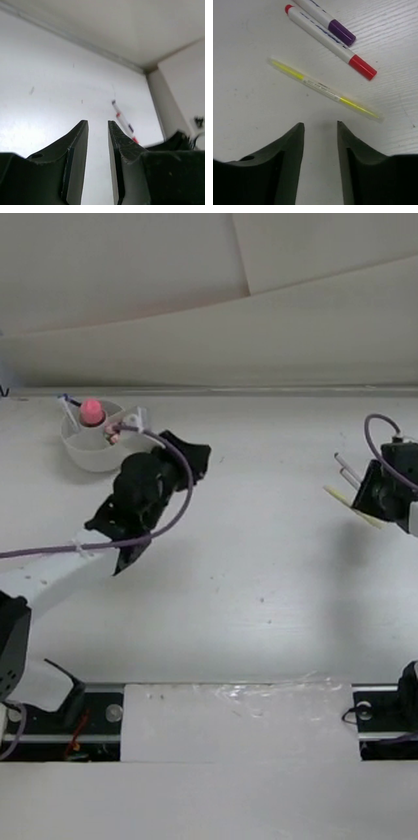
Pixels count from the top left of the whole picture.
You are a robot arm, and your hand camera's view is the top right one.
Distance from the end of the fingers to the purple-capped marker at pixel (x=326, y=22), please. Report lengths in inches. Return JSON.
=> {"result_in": 4.4}
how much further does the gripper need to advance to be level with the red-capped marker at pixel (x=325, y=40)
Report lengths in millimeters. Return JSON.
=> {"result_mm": 90}
